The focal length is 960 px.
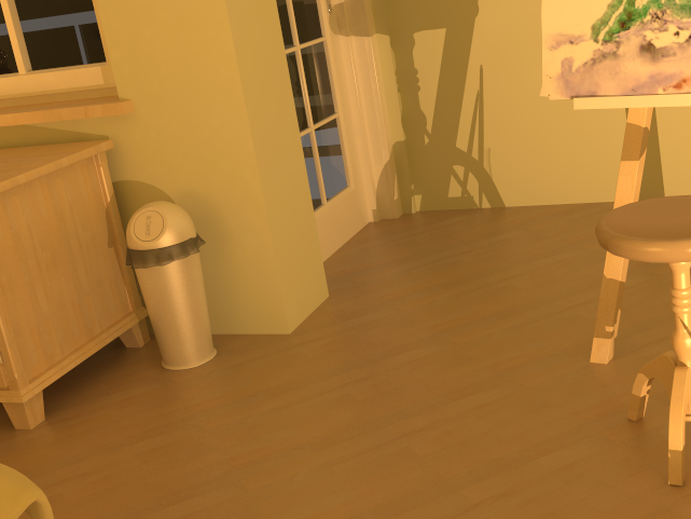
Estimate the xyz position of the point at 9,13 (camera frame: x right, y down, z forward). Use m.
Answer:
(-1.17, -0.86, 3.40)

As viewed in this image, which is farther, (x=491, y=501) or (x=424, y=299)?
(x=424, y=299)

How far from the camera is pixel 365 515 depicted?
2144mm

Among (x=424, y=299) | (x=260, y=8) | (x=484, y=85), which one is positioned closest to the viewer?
(x=260, y=8)

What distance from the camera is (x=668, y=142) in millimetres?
3924

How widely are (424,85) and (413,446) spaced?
2233 mm

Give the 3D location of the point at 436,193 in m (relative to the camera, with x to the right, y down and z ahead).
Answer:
(0.42, -0.30, 4.40)

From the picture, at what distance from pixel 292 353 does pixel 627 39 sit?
1.42 metres

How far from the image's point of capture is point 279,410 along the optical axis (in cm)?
272

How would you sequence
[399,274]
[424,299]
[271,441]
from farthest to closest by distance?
[399,274] → [424,299] → [271,441]

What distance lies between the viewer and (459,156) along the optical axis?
4.30 meters

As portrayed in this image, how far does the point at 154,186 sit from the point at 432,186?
1.55m

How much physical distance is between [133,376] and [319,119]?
4.63 ft

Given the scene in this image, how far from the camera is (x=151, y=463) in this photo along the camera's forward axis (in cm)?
255

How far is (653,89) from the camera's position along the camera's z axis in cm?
236

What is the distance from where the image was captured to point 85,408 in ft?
9.72

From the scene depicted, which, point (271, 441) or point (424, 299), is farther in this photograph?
point (424, 299)

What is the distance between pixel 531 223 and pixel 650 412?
5.65 feet

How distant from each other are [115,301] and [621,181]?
1.73 m

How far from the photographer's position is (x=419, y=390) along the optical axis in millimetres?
2688

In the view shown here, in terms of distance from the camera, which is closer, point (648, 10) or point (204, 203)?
point (648, 10)

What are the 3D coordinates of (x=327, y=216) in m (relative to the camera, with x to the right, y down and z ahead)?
(-0.08, -0.18, 4.00)

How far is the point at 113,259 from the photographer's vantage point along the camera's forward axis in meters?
3.28
